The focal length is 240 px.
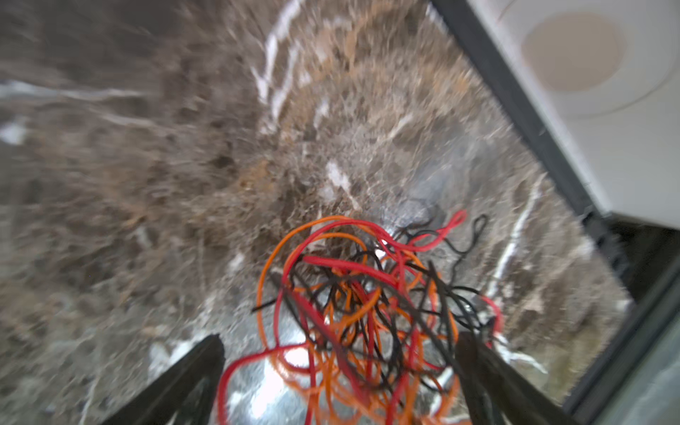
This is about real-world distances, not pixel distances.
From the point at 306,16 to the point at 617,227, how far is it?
0.273m

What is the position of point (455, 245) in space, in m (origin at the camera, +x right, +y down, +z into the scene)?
(0.070, 0.020, 0.144)

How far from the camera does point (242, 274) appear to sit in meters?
0.118

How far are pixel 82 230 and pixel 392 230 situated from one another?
0.466 ft

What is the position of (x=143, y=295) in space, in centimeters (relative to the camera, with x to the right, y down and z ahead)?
(-9.1, 3.7, 11.0)

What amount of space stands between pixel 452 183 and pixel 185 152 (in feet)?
0.446

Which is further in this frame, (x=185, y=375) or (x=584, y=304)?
(x=584, y=304)

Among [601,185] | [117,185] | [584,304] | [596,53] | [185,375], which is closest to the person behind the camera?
[185,375]

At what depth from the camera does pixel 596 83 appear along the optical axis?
0.531 ft

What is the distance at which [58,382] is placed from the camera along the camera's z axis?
0.353 feet

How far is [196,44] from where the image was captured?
9.8 cm

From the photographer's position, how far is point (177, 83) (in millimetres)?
99

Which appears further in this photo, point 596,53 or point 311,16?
point 596,53

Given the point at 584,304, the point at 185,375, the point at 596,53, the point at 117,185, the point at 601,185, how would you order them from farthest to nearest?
1. the point at 601,185
2. the point at 584,304
3. the point at 596,53
4. the point at 117,185
5. the point at 185,375

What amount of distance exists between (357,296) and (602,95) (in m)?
0.213

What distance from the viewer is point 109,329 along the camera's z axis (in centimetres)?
10.9

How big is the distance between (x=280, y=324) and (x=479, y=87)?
16.2 cm

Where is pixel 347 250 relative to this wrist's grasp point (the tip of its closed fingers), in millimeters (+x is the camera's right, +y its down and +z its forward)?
(5, -30, 34)

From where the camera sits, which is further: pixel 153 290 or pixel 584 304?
pixel 584 304

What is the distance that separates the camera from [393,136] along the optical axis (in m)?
0.123

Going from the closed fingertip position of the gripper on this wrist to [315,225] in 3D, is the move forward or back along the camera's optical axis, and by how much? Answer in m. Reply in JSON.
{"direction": "forward", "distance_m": 0.028}

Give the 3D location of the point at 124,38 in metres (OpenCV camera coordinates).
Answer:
(-0.084, -0.063, 0.092)

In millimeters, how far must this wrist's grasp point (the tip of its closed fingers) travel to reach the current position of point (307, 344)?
41

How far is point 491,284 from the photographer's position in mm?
156

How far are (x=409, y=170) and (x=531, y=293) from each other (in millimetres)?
127

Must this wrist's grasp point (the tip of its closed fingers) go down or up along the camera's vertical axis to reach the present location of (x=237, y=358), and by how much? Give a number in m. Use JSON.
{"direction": "down", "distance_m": 0.022}

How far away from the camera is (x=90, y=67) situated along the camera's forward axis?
92 mm
